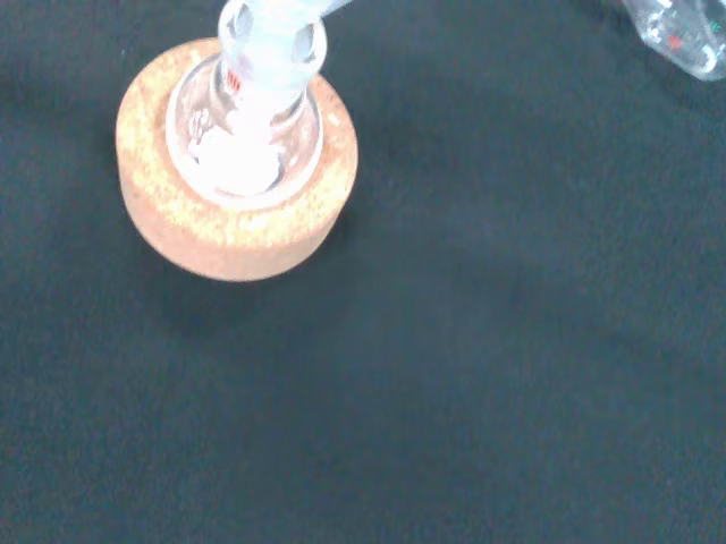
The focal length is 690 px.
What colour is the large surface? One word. Black
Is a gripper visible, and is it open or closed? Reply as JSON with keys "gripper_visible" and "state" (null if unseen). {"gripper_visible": false, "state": null}
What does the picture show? A clear glass vessel sits in a round cork stand on a dark surface, with part of another clear object at the top right corner.
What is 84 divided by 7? 84 divided by 7 is 12.
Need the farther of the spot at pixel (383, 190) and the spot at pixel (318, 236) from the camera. spot at pixel (383, 190)
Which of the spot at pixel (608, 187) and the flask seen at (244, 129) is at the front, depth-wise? flask seen at (244, 129)
